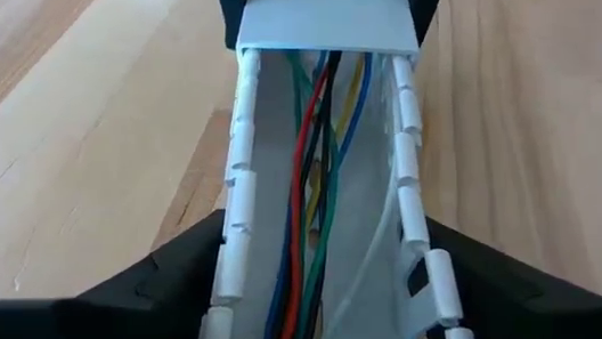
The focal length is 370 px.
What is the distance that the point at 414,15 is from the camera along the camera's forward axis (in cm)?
12.8

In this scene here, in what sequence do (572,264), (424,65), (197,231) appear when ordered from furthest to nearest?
(424,65)
(572,264)
(197,231)

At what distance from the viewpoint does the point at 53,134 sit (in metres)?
0.173

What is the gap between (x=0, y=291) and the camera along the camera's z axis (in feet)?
0.438

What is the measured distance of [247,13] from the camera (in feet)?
0.373

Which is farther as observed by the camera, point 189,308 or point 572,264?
point 572,264

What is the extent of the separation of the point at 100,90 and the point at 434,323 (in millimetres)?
184

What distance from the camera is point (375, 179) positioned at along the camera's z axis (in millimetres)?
143

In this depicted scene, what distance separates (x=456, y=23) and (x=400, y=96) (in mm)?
144

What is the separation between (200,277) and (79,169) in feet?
0.413

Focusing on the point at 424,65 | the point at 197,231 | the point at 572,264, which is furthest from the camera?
the point at 424,65

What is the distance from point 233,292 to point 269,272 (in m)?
0.046

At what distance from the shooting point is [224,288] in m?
0.074

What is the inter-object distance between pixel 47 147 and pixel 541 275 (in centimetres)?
19.5

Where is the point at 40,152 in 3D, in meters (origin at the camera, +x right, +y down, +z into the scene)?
(-0.124, -0.008, 0.168)

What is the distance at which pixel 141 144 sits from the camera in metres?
0.172

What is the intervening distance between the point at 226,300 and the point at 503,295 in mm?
50

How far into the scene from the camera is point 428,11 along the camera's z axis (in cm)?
12.9

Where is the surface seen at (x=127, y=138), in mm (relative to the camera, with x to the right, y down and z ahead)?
(-84, -15, 173)

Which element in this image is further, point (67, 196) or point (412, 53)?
point (67, 196)

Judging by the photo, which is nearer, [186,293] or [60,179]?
[186,293]

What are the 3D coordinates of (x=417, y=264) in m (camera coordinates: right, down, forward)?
(0.028, 0.023, 0.092)

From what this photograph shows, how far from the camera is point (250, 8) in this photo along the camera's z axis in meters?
0.115
